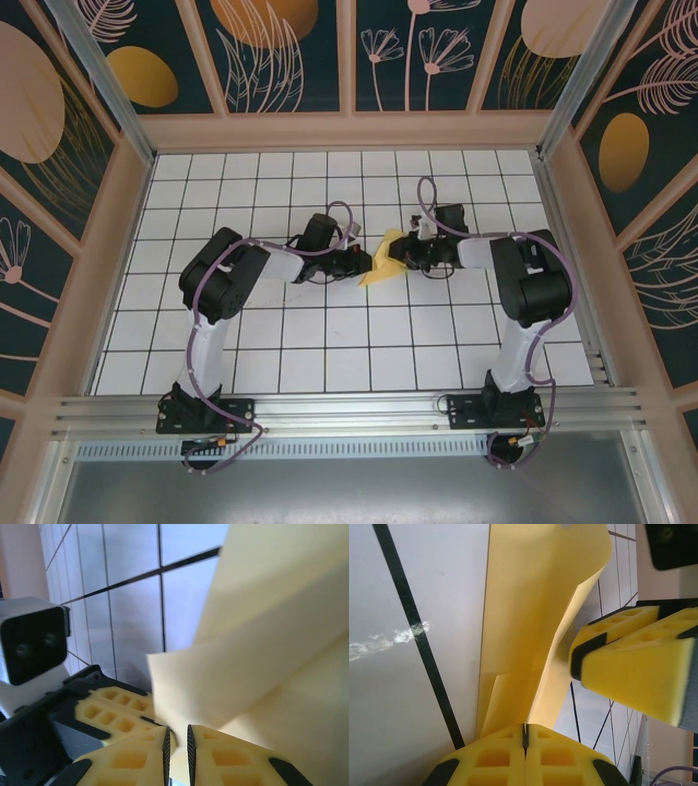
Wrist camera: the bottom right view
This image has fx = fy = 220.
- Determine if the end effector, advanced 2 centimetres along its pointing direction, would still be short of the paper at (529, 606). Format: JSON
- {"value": true}
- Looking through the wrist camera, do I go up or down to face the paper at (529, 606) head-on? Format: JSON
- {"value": "up"}
